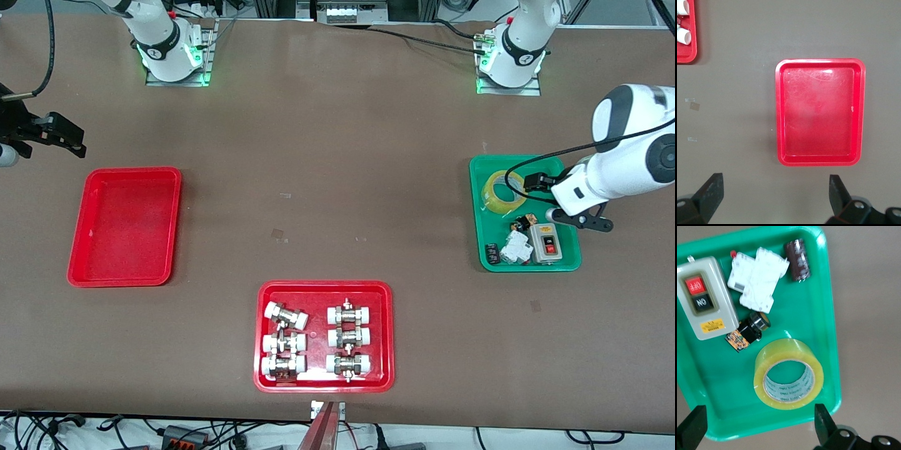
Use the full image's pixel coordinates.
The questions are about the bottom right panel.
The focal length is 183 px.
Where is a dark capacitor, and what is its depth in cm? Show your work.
Position in the image: (797, 260)
Edges: (792, 241), (802, 280)
Apparent size = sqrt((802 - 792)^2 + (280 - 241)^2) = 40 px
True size: about 5.1 cm
Distance = focal length * true size / apparent size = 183 * 5.1 / 40 = 23.3 cm
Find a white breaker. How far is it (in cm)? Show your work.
Position in the image: (757, 276)
Edges: (743, 305), (766, 249)
Apparent size = sqrt((766 - 743)^2 + (305 - 249)^2) = 61 px
True size: about 7.8 cm
Distance = focal length * true size / apparent size = 183 * 7.8 / 61 = 23.4 cm
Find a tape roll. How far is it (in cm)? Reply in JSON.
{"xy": [789, 373], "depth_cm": 33.8}
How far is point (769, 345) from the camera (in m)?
0.30
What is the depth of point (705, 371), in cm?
31.8
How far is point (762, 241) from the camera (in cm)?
23.9
